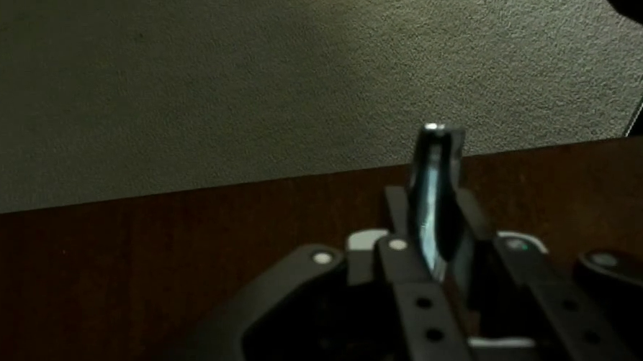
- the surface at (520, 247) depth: 12.7 centimetres
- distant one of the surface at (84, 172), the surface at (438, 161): the surface at (84, 172)
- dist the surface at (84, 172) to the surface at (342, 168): 55.5 centimetres
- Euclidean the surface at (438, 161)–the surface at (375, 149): 98.1 centimetres
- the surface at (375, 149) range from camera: 113.6 centimetres
